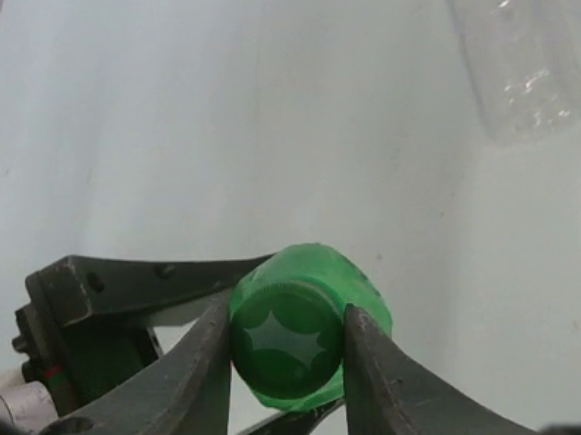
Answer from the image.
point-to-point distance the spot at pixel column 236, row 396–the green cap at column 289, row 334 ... 344 mm.
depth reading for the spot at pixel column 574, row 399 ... 353 mm.
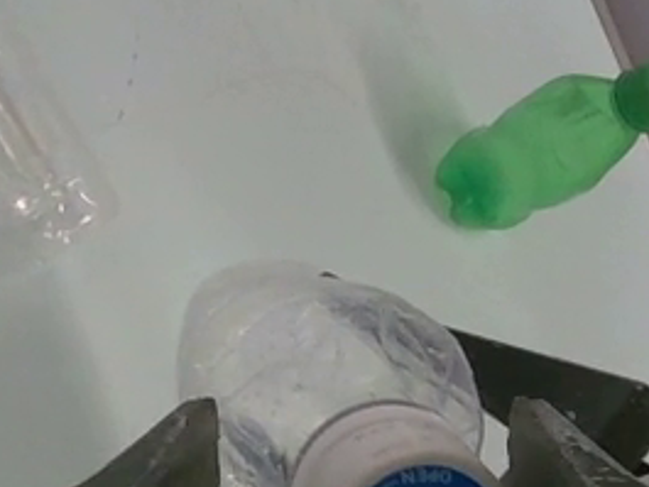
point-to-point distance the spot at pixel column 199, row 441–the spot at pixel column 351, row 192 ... 417 mm.
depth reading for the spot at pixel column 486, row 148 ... 530 mm.
